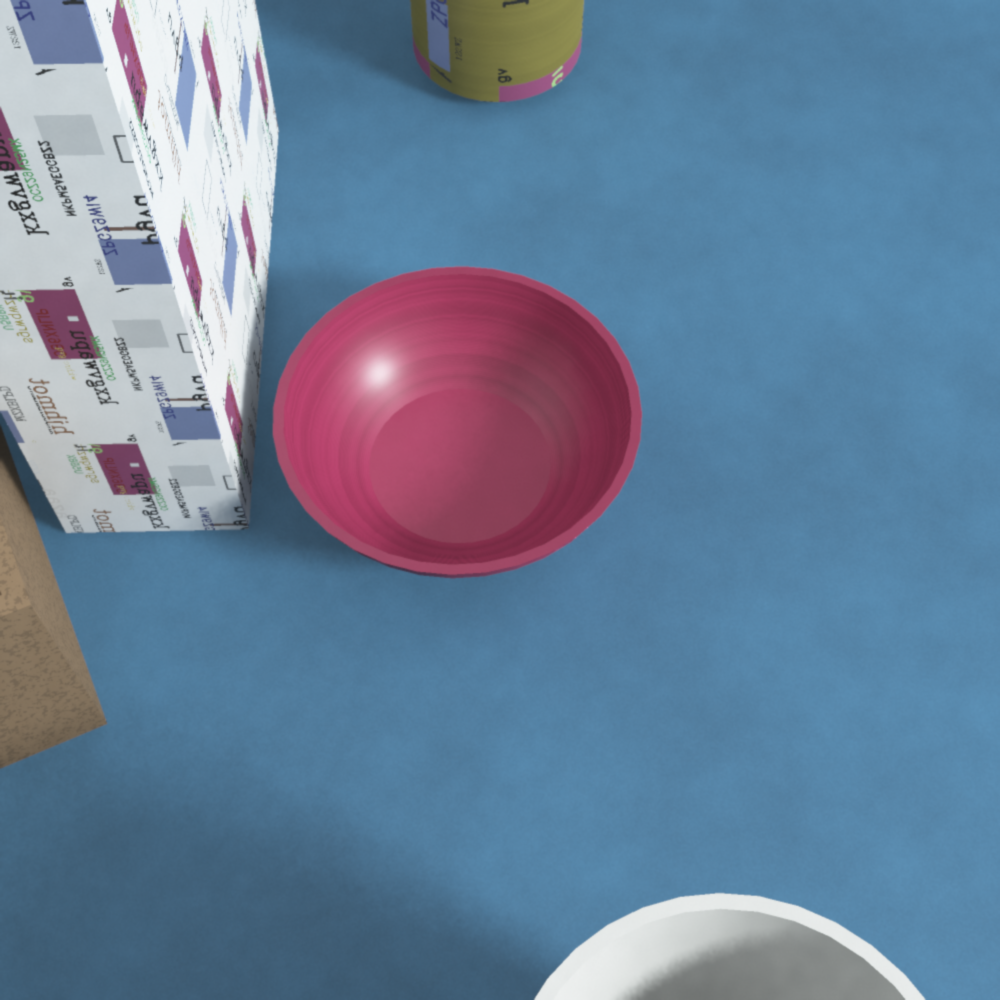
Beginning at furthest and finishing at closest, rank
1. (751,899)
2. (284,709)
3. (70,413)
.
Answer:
(284,709) → (70,413) → (751,899)

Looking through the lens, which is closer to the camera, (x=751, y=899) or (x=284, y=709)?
(x=751, y=899)

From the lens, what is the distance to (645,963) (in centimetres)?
29.6

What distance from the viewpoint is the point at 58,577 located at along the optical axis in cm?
41.9

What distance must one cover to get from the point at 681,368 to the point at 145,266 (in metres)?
0.194

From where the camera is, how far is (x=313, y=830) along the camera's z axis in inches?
15.00

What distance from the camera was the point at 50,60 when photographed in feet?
0.882

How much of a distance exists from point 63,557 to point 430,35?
219mm

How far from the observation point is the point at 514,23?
0.478 meters

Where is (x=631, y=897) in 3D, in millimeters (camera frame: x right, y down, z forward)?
(34, 103, 372)

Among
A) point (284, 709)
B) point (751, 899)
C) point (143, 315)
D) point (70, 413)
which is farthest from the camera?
point (284, 709)

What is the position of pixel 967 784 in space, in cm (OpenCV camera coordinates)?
(12.7, 7.7, 38.7)

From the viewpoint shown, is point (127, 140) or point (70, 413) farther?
point (70, 413)

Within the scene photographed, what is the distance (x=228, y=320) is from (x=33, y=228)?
0.307ft

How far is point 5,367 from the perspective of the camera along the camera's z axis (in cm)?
35.3

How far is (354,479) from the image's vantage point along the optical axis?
42.7 centimetres

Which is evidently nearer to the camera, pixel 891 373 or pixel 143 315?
pixel 143 315

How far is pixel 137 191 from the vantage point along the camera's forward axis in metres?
0.300

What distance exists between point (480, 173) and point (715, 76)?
9.8 centimetres

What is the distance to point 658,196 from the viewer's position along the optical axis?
19.42 inches

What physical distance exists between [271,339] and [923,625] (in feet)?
0.724

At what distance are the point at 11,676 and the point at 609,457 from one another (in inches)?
6.84

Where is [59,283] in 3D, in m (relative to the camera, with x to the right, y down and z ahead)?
(-0.100, -0.049, 0.325)
